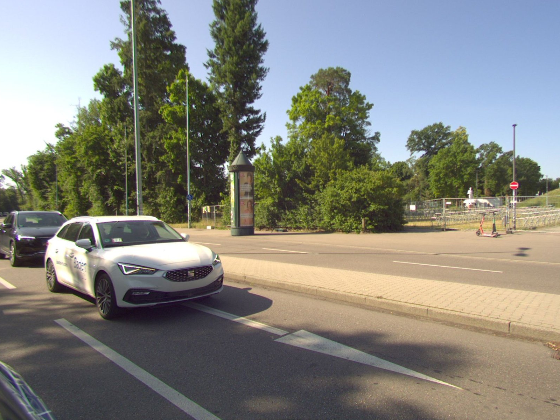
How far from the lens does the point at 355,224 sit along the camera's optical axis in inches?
849

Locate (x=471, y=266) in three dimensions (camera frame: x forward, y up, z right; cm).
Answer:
(995, -158, 558)

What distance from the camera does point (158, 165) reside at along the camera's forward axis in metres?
40.2

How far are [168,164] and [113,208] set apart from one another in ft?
52.8

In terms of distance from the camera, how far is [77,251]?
18.9ft

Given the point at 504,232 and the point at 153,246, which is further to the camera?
the point at 504,232

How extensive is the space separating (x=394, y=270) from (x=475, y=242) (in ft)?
28.9

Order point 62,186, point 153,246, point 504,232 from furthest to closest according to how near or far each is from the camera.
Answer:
point 62,186
point 504,232
point 153,246

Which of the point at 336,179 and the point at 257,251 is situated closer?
the point at 257,251

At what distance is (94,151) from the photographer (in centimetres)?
4636

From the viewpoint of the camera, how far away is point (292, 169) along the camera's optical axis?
25.8 m

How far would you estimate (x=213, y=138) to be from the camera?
39.9 m

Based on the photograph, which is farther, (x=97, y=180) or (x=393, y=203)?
(x=97, y=180)

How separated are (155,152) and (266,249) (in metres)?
30.7

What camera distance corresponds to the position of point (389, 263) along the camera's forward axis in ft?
34.5

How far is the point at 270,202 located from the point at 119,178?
28.8 meters

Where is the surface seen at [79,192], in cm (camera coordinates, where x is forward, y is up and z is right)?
(6402, 311, -3591)

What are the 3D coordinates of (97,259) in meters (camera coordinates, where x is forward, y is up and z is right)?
(5.14, -0.69, -2.62)

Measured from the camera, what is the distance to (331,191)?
873 inches

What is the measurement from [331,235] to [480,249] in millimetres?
9305

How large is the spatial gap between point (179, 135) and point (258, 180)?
15.3m

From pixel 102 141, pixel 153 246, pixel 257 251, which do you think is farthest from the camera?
pixel 102 141

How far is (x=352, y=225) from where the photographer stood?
21.7 metres
